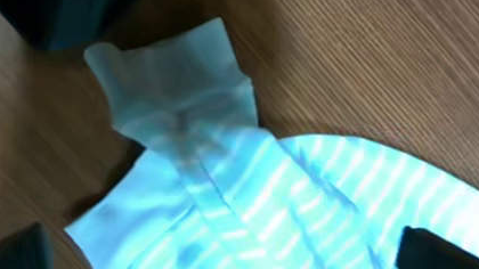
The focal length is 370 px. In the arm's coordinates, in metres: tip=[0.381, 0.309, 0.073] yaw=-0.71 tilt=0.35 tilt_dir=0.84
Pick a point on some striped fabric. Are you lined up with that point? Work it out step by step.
Striped fabric: pixel (250, 221)
Going straight down, the gripper lands at: (231, 182)
Offset right in the image ≈ 0.008 m
Offset up in the image ≈ -0.017 m
Image right, in the arm's axes = (cos(yaw), sin(yaw)) = (cos(-0.71), sin(-0.71)) = (0.758, -0.652)
Image up, in the arm's axes = (-sin(yaw), cos(yaw)) = (0.652, 0.758)
Move = offset right × image right + offset up × image up = 0.008 × (0.758, -0.652) + (-0.017) × (0.652, 0.758) = (-0.005, -0.018) m
Goal = tip + move = (0.381, 0.309) + (-0.005, -0.018) = (0.376, 0.291) m
Distance to move = √((-0.005)² + (-0.018)²) = 0.019 m
Lined up (within 0.02 m)? 0.019 < 0.02, so yes
